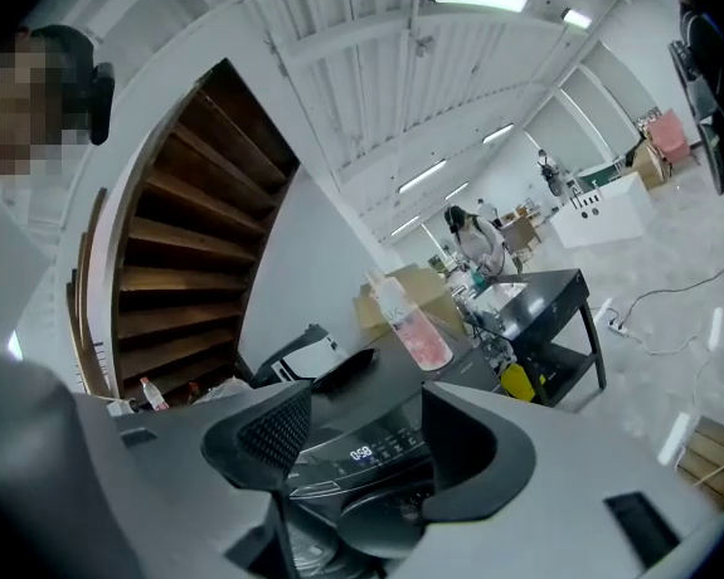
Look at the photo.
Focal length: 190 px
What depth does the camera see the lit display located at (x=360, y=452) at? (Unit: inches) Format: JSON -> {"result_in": 11.1}
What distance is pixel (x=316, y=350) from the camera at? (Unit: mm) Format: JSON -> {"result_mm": 1280}
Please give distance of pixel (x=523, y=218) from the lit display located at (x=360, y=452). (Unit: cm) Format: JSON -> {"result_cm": 464.9}
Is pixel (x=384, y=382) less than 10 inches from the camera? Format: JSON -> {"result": false}
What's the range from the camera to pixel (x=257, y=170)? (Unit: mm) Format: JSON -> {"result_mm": 1263}
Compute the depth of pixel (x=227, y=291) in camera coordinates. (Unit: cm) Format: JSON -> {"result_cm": 143.5}
